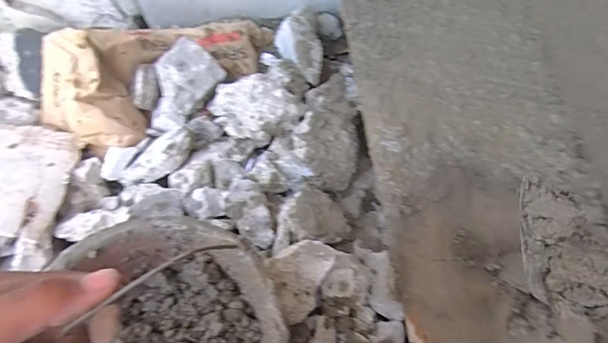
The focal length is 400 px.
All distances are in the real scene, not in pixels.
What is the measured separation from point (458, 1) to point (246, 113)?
0.436 m

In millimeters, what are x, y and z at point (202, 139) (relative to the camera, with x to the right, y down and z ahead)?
(-197, -61, 771)

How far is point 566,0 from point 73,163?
85.0 cm

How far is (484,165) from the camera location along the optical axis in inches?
24.92

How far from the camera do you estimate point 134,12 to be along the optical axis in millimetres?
923

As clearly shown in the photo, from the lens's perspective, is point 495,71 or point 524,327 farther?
point 495,71

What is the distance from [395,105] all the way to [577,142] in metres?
0.291

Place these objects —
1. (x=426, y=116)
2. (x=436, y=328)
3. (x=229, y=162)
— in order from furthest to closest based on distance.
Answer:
(x=229, y=162) → (x=426, y=116) → (x=436, y=328)

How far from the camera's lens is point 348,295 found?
56.0 centimetres

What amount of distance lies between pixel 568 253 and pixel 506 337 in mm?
271

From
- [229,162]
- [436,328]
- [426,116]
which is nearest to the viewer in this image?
[436,328]

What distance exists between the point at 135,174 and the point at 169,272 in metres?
0.352

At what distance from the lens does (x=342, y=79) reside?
0.825 meters

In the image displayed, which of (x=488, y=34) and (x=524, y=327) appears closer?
(x=524, y=327)

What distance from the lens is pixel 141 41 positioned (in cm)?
75.6

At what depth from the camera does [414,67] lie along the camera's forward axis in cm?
69.2

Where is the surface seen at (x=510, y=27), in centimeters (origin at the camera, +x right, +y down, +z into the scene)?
(36.5, -25.4, 70.8)

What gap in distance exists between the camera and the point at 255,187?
2.167ft

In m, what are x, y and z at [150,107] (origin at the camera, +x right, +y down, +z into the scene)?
(-0.296, -0.123, 0.770)

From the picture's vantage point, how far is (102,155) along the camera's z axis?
76.7 centimetres

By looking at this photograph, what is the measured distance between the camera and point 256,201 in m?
0.648

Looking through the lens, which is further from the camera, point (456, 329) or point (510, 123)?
point (510, 123)

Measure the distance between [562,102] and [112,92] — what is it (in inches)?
30.44
